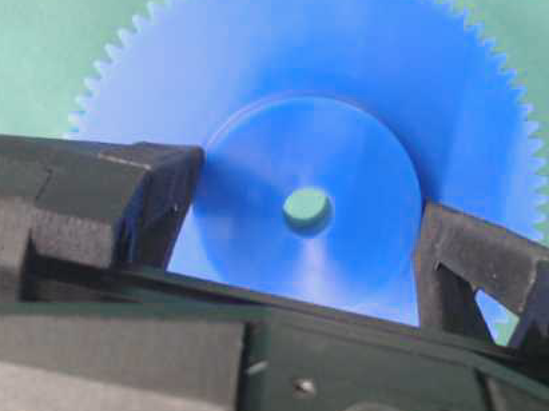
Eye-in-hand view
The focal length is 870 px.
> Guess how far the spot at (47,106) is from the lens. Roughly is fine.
It's about 31cm away.
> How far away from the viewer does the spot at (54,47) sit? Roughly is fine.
30cm, roughly.
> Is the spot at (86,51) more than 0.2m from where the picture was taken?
Yes.
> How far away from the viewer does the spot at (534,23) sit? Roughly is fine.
Estimated at 30cm.
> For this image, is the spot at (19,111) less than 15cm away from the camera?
No.
